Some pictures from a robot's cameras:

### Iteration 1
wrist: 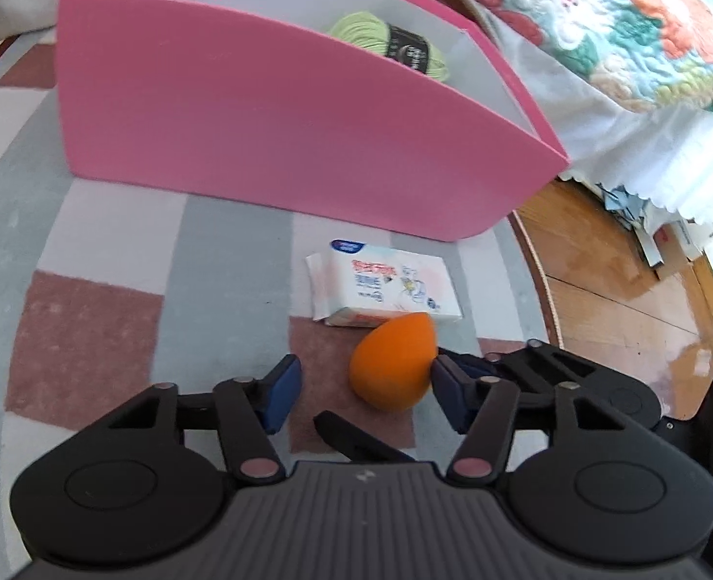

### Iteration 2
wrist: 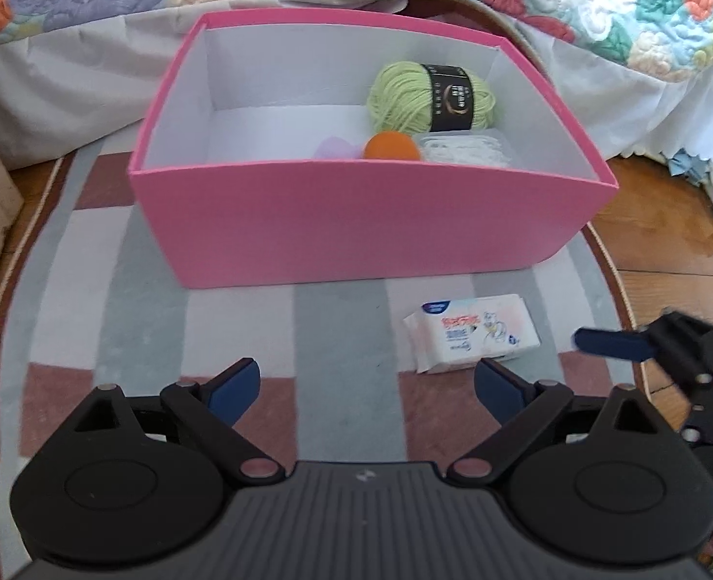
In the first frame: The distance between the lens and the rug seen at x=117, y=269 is 5.7 inches.
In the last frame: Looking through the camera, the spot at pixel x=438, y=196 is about 7.0 inches away.
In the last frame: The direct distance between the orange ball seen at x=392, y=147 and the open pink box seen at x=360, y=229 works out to 3.2 inches.
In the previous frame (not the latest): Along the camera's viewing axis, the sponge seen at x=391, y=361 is 5.8 inches out.
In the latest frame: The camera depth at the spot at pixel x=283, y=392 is 8.1 inches.
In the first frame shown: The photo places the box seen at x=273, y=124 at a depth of 5.9 inches.
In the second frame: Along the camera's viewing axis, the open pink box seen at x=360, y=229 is 7.7 inches out.
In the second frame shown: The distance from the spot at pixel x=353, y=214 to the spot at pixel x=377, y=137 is 3.6 inches.
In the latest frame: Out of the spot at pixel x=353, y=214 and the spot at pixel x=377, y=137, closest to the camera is the spot at pixel x=353, y=214.
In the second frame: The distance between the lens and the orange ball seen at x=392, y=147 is 9.3 inches.
